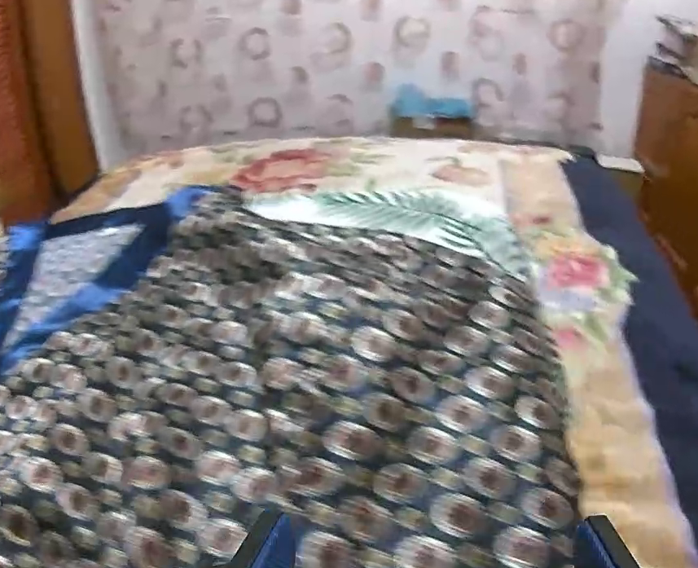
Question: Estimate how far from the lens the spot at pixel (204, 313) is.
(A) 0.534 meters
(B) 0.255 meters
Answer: B

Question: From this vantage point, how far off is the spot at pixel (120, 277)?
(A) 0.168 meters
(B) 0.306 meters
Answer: B

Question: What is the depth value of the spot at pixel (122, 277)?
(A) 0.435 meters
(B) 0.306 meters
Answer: B

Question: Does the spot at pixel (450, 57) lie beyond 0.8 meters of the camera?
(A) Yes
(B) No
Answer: A

